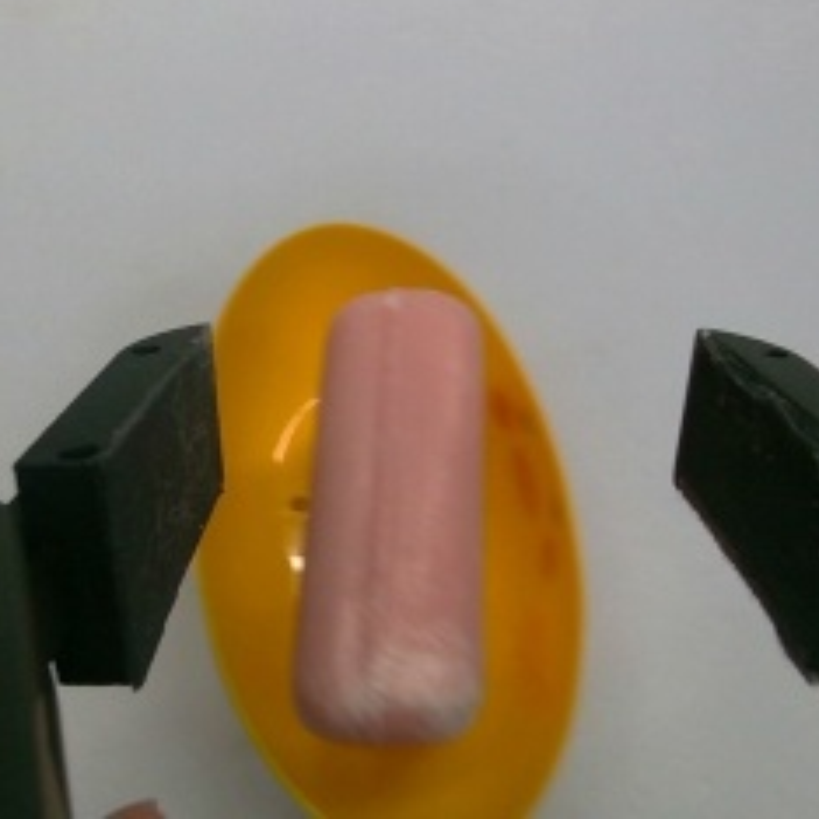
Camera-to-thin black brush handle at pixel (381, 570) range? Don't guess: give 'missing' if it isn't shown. missing
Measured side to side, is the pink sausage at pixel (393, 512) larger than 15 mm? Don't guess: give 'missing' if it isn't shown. yes
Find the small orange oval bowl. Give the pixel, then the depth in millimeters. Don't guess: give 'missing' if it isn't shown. (526, 505), 158 mm
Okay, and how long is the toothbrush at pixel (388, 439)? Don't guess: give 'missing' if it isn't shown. missing
